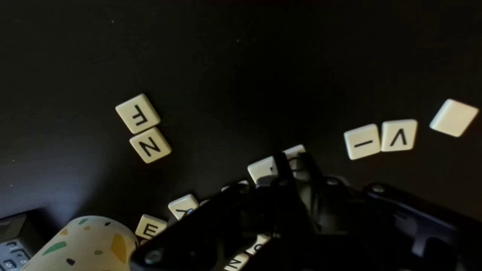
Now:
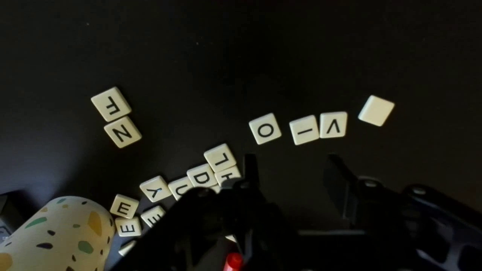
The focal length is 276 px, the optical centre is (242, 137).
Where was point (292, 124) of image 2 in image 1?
[348, 134]
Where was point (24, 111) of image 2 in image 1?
[43, 123]
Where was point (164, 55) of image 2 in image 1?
[198, 56]
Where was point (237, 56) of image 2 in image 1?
[284, 54]
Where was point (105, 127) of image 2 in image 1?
[131, 140]
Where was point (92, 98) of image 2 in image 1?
[116, 107]
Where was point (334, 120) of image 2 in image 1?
[400, 130]
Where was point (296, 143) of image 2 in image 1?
[351, 157]
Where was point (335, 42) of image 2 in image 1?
[406, 34]
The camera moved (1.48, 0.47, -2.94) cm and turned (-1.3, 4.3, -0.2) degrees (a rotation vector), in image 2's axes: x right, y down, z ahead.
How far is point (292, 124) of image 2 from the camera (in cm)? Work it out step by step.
In image 1: (348, 134)
Lens distortion: small
Corrected for the turn = (348, 134) rotated by (1.3, -4.3, 0.2) degrees = (325, 128)
Shift in x = 325 − 292 = 33 px
Pixels from centre = 325 − 242 = 83 px
Depth = (focal length × move right − pixels from centre × move ahead) / shift = (276 × 1.48 − 83 × (-2.94)) / 33 = (408.48 − (-244.02)) / 33 = 652.5 / 33 = 19.8 cm
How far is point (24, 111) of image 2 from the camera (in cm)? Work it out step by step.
In image 1: (43, 123)
Lens distortion: small
Corrected for the turn = (43, 123) rotated by (1.3, -4.3, 0.2) degrees = (9, 115)
Shift in x = 9 − 24 = -15 px
Pixels from centre = 9 − 242 = -233 px
Depth = (focal length × move right − pixels from centre × move ahead) / shift = (276 × 1.48 − (-233) × (-2.94)) / (-15) = (408.48 − 685.02) / (-15) = -276.54 / (-15) = 18.4 cm
